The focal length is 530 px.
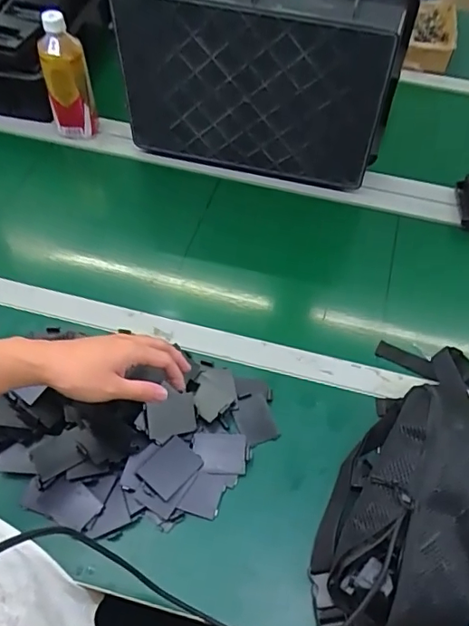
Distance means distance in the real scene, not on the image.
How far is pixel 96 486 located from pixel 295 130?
0.575m

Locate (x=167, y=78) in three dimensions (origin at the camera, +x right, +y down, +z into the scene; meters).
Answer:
(-0.097, -0.339, 0.809)

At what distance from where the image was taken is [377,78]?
2.305 feet

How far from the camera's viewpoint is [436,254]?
3.052 feet

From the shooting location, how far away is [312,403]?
64.8 centimetres

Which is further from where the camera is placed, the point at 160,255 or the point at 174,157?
the point at 160,255

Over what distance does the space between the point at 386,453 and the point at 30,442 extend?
1.305 feet

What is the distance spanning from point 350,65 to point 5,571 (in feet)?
2.235

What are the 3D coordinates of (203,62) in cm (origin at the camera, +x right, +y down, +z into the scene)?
(-4.2, -34.4, 76.6)

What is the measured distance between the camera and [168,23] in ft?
2.422

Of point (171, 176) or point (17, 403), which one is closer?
point (17, 403)

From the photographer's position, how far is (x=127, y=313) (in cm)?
71.6

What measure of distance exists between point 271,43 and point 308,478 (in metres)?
0.552

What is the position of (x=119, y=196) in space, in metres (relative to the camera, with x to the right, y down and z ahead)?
(-0.207, -0.208, 0.984)

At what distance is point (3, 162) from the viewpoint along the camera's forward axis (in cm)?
104.5

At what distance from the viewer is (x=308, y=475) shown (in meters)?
0.591

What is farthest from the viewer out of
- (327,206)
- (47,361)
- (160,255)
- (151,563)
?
(160,255)

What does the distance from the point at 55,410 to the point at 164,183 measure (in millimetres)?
493

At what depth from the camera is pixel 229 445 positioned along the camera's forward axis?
603 millimetres

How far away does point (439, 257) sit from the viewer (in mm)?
931

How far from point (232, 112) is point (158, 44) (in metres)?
0.133

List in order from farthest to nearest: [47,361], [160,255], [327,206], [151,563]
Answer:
[160,255] → [327,206] → [151,563] → [47,361]
